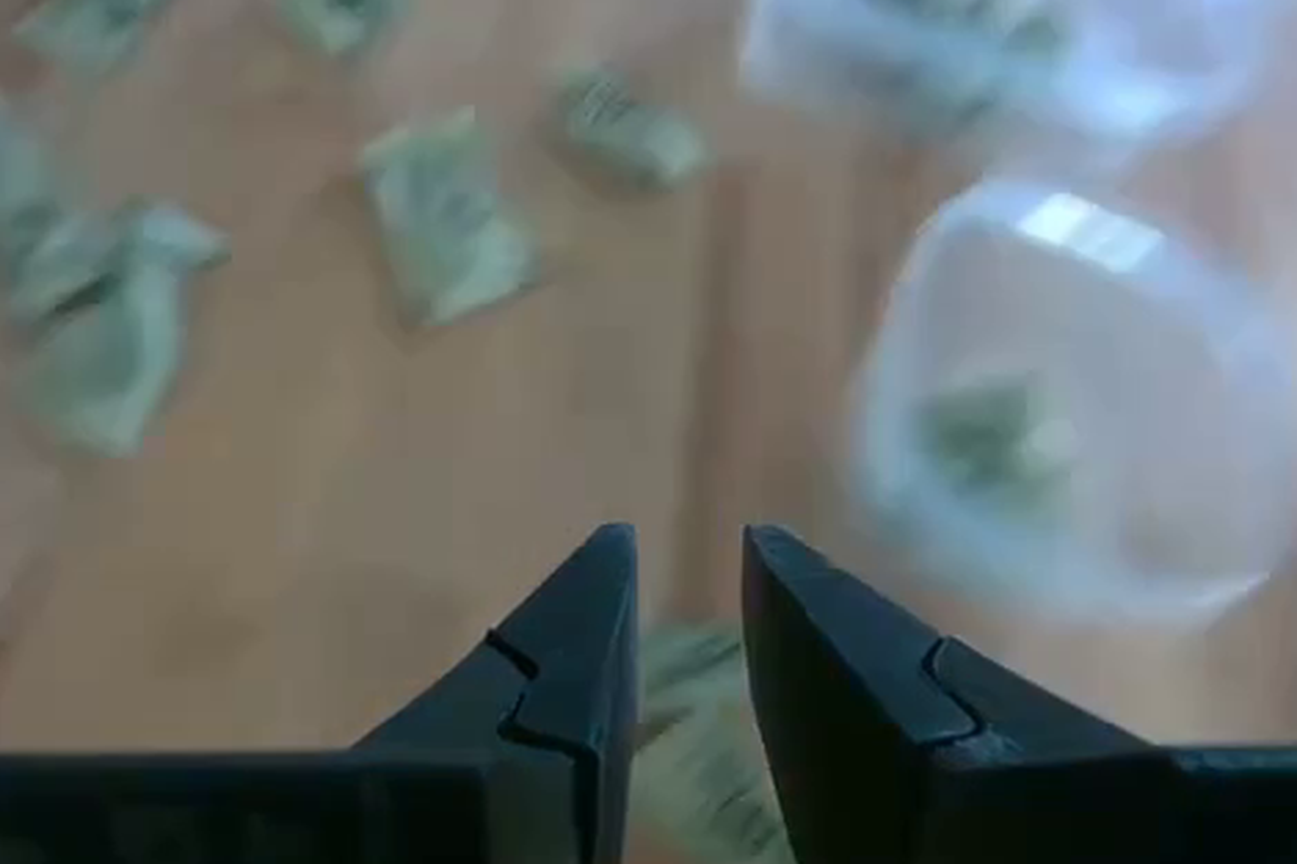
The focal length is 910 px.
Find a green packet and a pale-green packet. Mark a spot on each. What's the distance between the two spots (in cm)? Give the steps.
Green packet: pixel (459, 249), depth ~ 22.6 cm
Pale-green packet: pixel (86, 26), depth ~ 23.3 cm
Gap in the image plane ~ 11.6 cm
Depth gap = 23.3 - 22.6 = 0.7 cm
Distance = sqrt(gap in the image plane**2 + depth gap**2) = sqrt(11.6**2 + 0.7**2) = 11.6 cm
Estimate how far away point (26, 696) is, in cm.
17.2
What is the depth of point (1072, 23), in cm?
30.0
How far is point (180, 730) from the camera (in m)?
0.174
